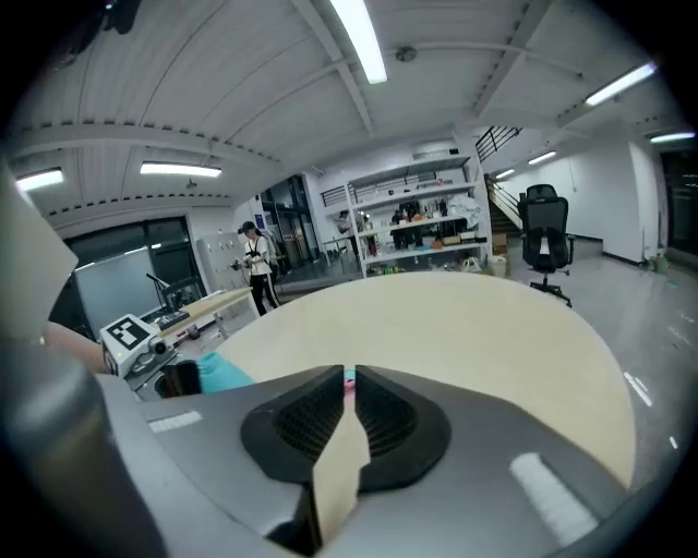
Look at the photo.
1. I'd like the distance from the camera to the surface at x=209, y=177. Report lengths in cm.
224.6 cm
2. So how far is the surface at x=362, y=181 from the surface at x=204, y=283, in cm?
389.7 cm
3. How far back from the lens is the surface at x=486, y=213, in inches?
70.6 in
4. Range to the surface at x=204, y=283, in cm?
302.6 cm
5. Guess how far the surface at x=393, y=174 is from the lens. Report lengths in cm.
226.1 cm
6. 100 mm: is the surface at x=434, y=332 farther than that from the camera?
yes
